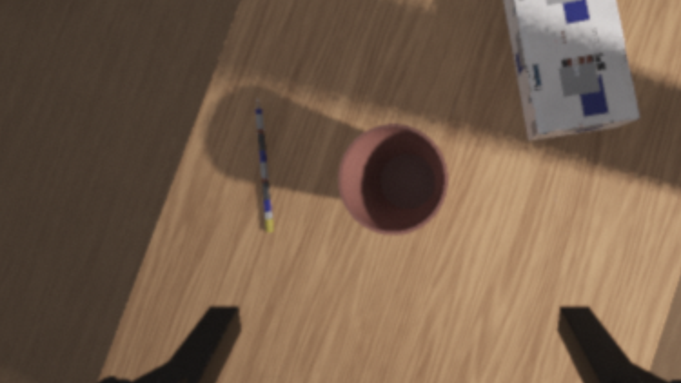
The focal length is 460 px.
fingers to the pencil forward along the approach axis: 33.6 cm
the cup left/right from fingers: 0.6 cm left
offset from gripper axis to the box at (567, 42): 15.0 cm right and 6.5 cm up
the spot at (442, 37) vertical alignment error from the gripper axis, hand camera: 6.5 cm up
the cup depth along approach from the fingertips: 31.7 cm
required lateral move for the pencil: Left
end effector tip to the spot at (451, 247) distance: 32.3 cm
